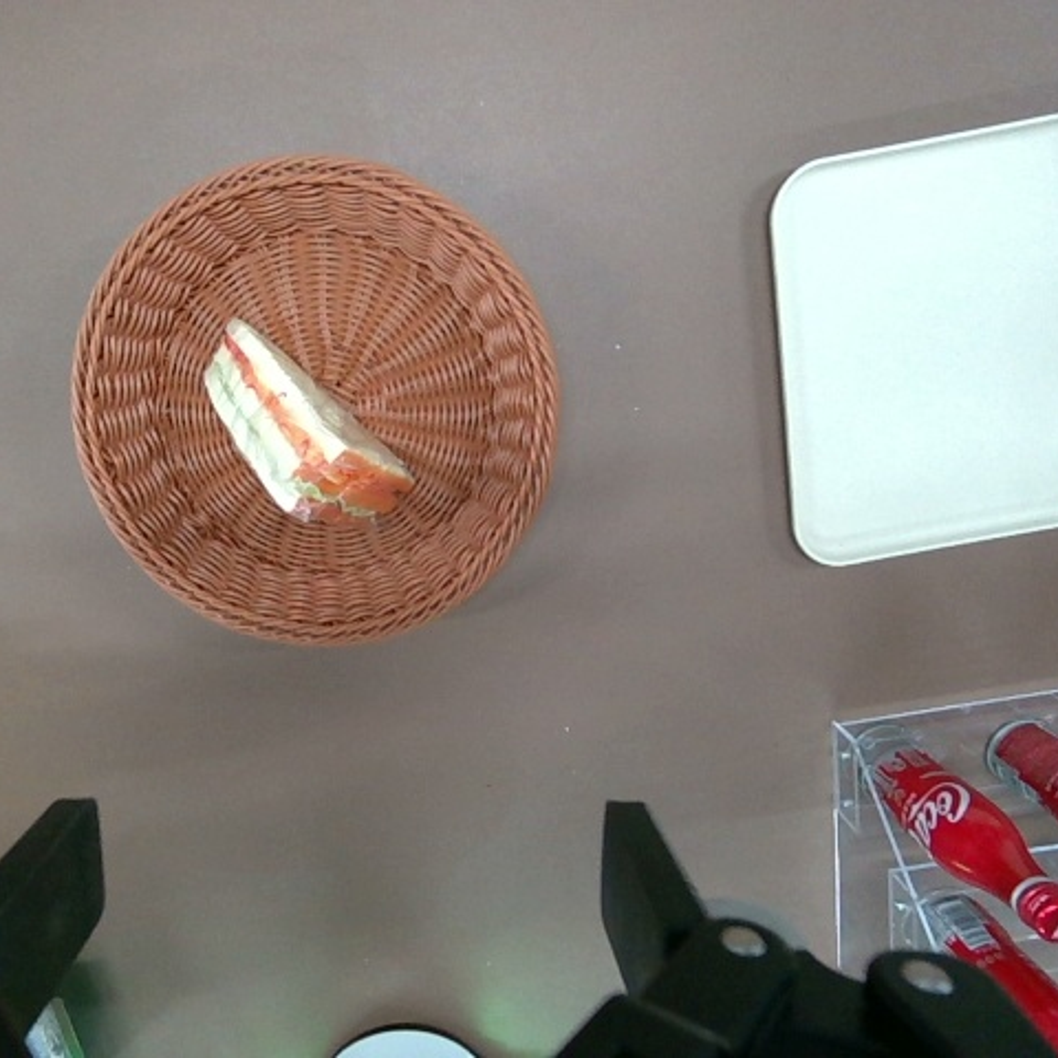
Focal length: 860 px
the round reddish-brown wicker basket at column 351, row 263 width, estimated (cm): 28.8
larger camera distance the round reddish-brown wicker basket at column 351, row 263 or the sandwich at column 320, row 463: round reddish-brown wicker basket
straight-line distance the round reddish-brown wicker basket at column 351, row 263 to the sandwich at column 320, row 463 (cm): 15.6
